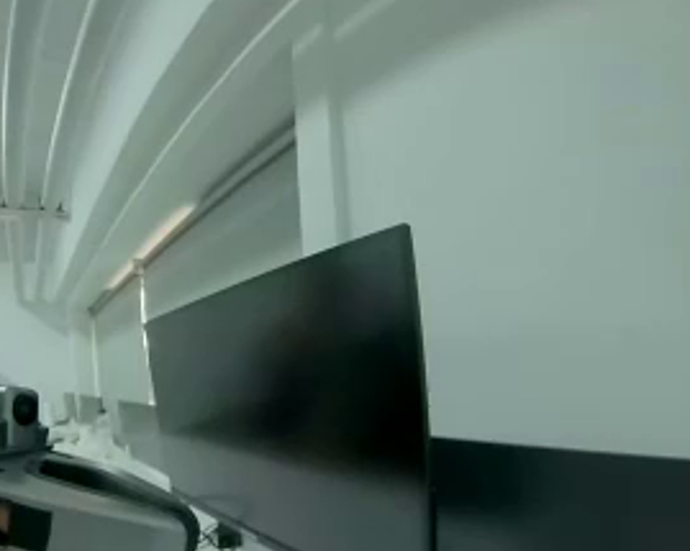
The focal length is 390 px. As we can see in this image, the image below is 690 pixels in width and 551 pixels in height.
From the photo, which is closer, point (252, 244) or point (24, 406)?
point (24, 406)

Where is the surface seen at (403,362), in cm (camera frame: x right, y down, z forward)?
(4.9, 7.0, 31.0)

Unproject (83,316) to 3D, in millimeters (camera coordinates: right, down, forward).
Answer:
(-2587, 285, 3389)

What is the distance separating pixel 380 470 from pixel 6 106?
5.059 ft

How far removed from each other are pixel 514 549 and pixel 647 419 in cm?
20.1

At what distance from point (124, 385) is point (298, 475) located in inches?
104.31

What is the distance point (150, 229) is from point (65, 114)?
0.719 m

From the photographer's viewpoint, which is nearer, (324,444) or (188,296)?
(324,444)

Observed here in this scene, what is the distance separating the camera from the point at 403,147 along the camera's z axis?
1.986 feet

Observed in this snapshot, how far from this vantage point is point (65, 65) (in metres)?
2.010

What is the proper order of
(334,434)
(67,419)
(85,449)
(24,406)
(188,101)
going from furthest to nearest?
(67,419), (85,449), (188,101), (334,434), (24,406)

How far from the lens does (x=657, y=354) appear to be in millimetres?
335

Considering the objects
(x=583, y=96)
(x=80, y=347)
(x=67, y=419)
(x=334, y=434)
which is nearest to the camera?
(x=334, y=434)

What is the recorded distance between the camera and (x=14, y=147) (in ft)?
4.070

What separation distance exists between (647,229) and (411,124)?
357 millimetres

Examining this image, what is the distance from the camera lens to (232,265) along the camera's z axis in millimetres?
1363

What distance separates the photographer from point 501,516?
1.169ft

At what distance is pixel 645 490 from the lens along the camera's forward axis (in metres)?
0.268

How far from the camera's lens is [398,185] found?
605 millimetres

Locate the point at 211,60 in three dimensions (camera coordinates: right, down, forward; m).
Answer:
(-0.371, -0.648, 1.095)

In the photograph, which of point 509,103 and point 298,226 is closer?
point 509,103

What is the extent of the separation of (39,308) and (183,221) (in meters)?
3.119

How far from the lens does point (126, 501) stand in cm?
12.8
